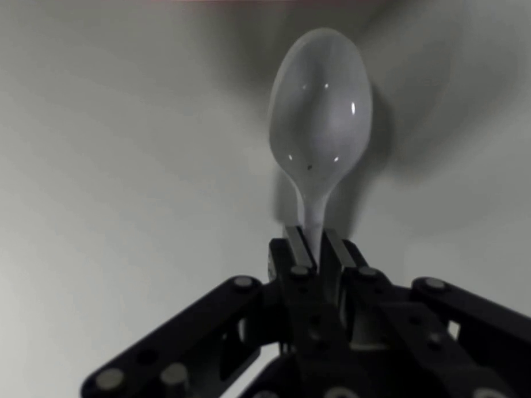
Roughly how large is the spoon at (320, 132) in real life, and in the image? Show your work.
Actual size ≈ 7.8 cm
Endpoints: (320, 28), (320, 232)
Size in the image = 232 - 28 = 204 px
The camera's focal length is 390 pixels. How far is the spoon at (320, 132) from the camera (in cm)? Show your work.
Depth = focal length × actual size / size in the image = 390 × 7.8 / 204 = 14.9 cm
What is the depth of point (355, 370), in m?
0.078
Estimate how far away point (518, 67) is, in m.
0.141
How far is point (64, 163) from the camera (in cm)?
19.2
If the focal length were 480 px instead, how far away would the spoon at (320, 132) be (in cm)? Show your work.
Depth = focal length × actual size / size in the image = 480 × 7.8 / 204 = 18.4 cm
